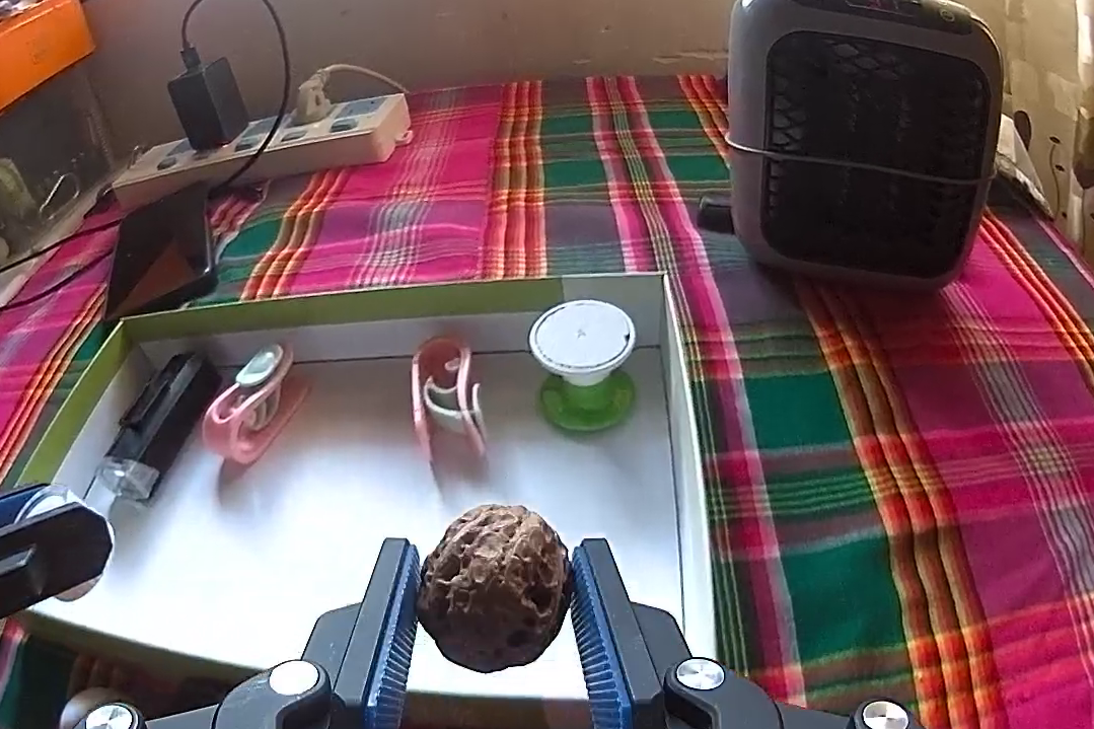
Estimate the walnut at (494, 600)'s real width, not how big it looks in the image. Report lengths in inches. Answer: 1.1 inches.
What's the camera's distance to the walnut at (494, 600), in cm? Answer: 10.3 centimeters.
